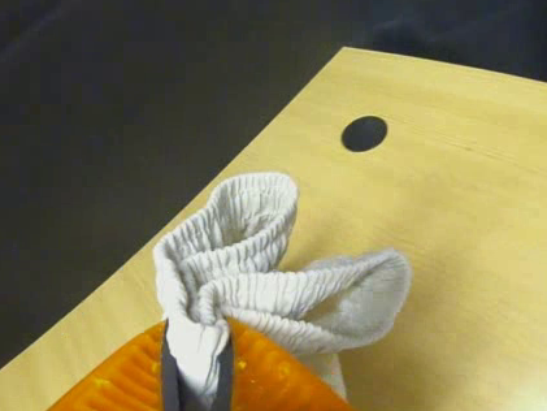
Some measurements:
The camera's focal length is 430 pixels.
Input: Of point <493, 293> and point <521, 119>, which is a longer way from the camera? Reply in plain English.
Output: point <521, 119>
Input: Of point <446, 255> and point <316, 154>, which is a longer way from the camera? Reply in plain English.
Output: point <316, 154>
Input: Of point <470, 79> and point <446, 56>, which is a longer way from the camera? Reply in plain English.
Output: point <446, 56>
